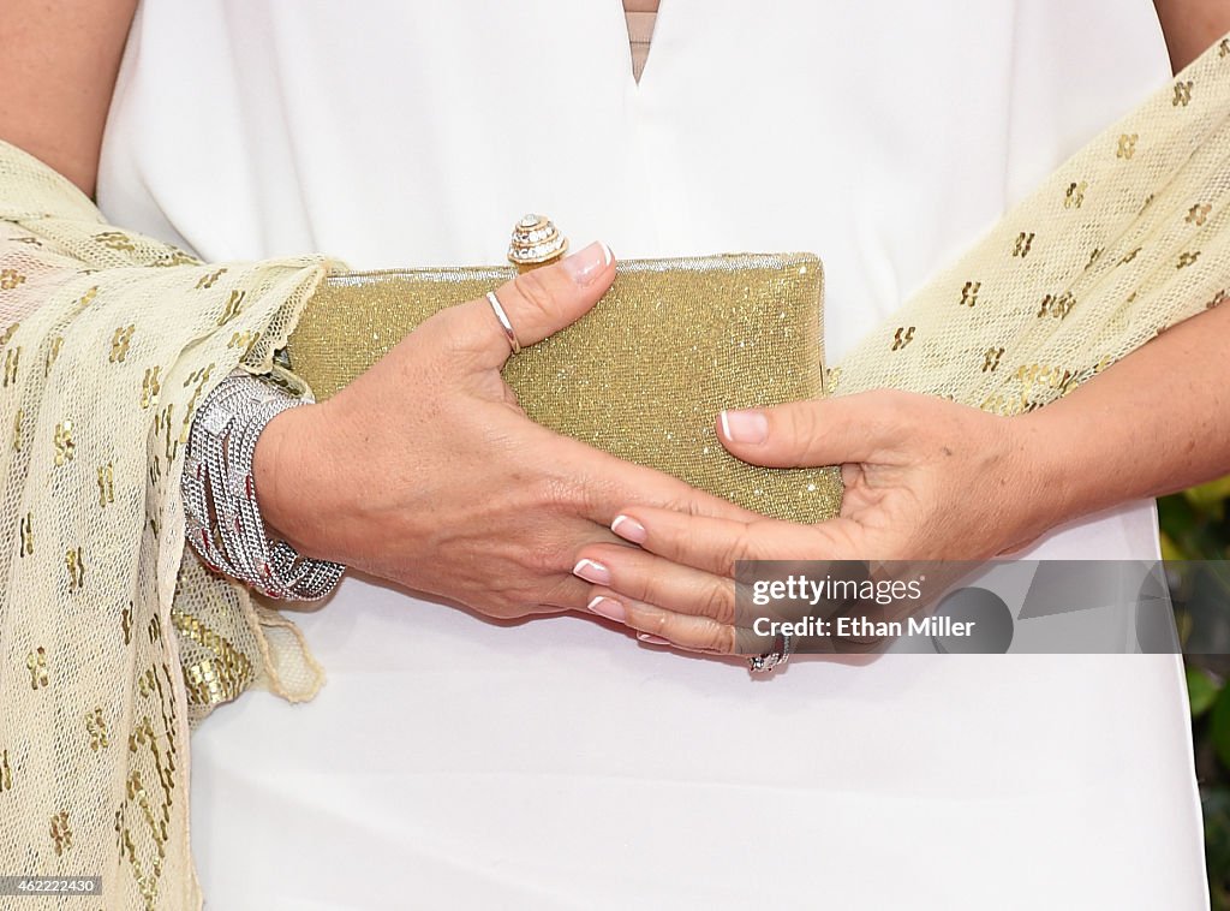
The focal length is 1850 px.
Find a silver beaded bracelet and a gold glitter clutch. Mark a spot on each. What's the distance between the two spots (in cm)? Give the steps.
Silver beaded bracelet: at (236, 493), depth ≈ 61.6 cm
Gold glitter clutch: at (625, 362), depth ≈ 61.1 cm
Offset across the image ≈ 13.7 cm
Depth offset = 61.6 - 61.1 = 0.5 cm
Total distance = √(offset across the image² + depth offset²) = √(13.7² + 0.5²) = 13.7 cm
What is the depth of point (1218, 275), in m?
0.638
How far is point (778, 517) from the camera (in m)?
0.615
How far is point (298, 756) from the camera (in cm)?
67.5
